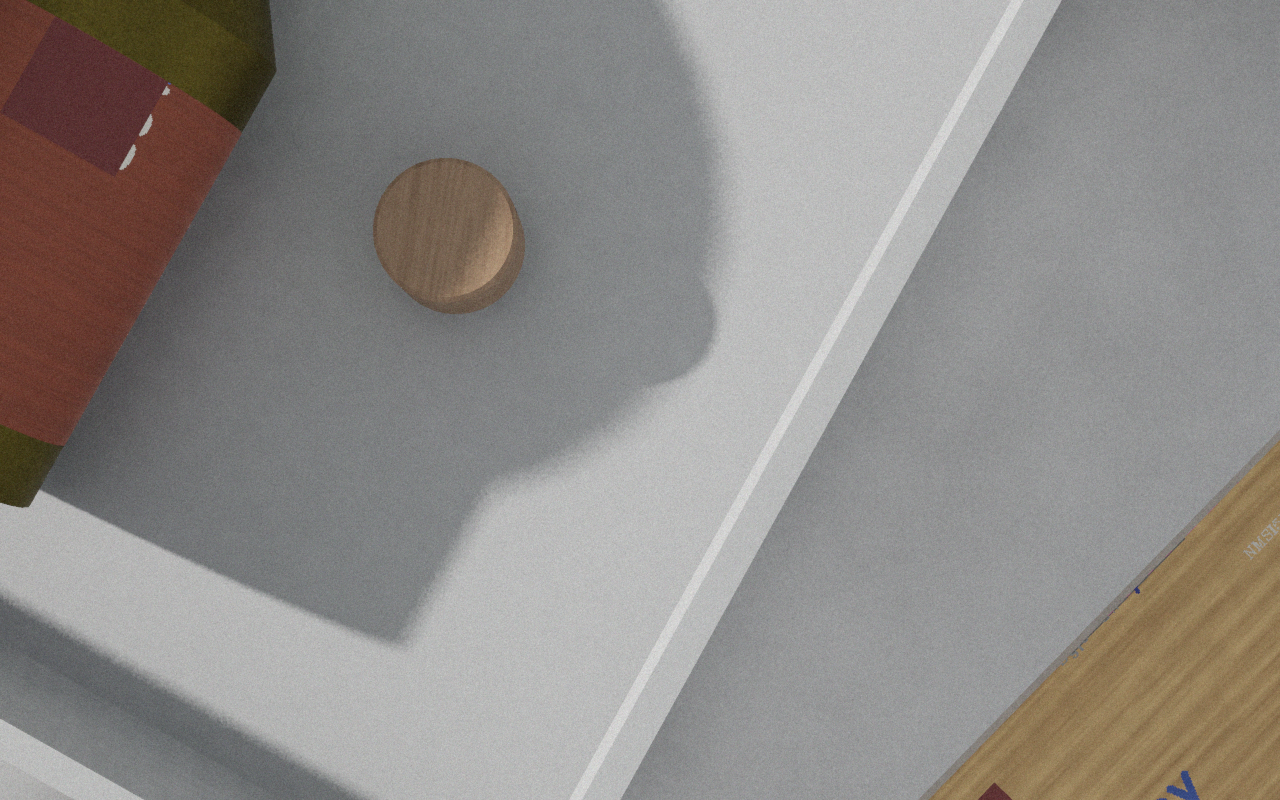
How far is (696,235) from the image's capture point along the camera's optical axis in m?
0.52

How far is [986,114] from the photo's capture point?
0.45 m

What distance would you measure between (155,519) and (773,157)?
16.2cm

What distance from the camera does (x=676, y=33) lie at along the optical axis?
1.724ft

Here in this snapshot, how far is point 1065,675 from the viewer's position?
4.381 ft

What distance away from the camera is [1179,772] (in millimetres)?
1332

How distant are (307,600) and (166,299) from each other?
0.247ft

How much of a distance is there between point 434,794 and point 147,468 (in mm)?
98

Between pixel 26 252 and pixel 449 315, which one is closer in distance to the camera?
pixel 26 252

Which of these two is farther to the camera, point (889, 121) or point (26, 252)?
point (889, 121)

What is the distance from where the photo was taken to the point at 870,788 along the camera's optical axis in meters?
0.52

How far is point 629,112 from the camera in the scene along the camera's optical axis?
0.52 metres

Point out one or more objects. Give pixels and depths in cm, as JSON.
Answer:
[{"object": "cylinder", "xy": [449, 235], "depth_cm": 49.3}]

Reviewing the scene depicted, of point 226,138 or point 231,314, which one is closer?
point 226,138

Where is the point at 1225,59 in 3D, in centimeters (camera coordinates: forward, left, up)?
(52.8, -13.4, 7.8)

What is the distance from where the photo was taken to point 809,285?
1.714ft

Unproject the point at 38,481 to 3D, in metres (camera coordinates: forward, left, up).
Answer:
(0.486, 0.126, -0.017)

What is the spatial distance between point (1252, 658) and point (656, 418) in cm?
89.8
